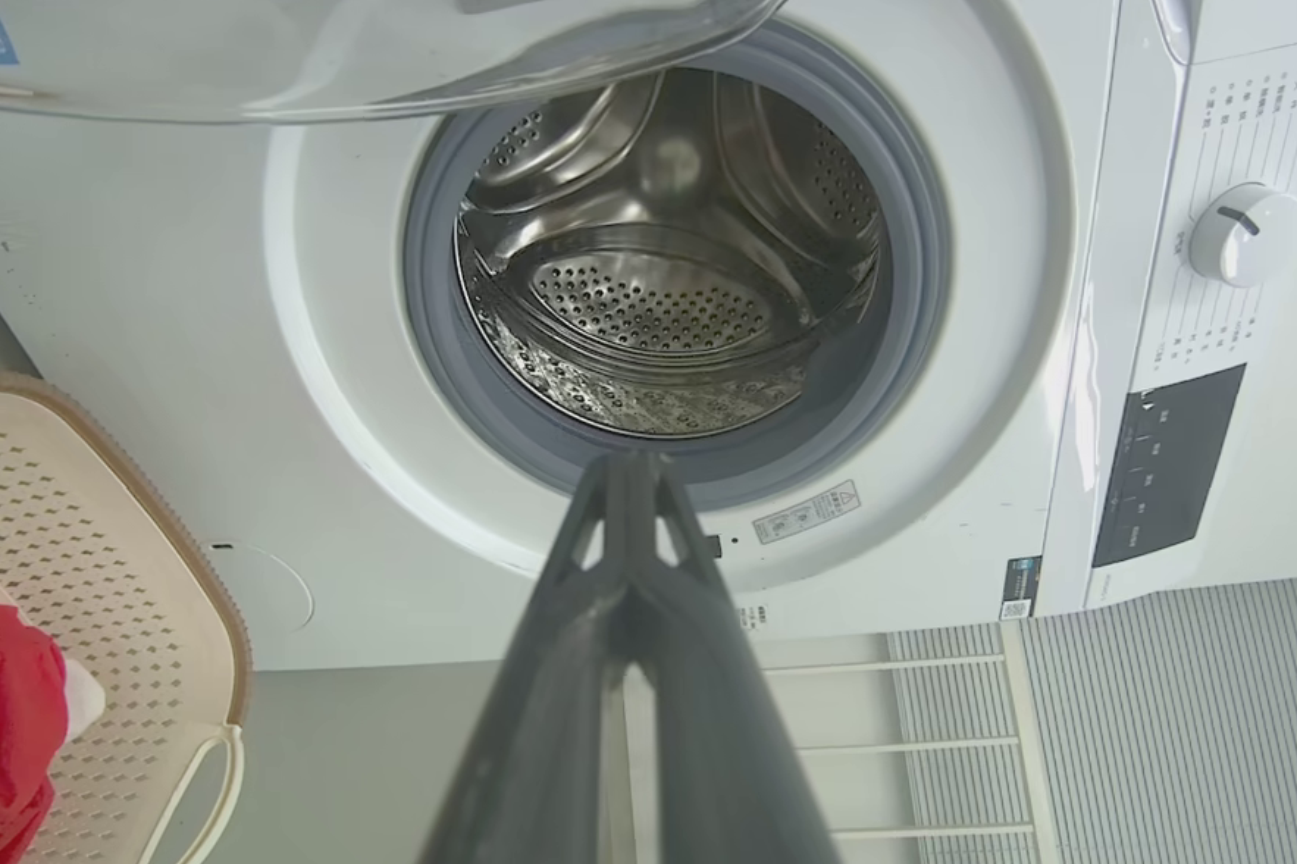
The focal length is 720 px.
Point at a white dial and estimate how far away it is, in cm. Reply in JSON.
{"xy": [1243, 244], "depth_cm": 40.0}
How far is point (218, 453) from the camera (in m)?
0.541
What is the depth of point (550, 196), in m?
0.472
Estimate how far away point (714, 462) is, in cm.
55.8
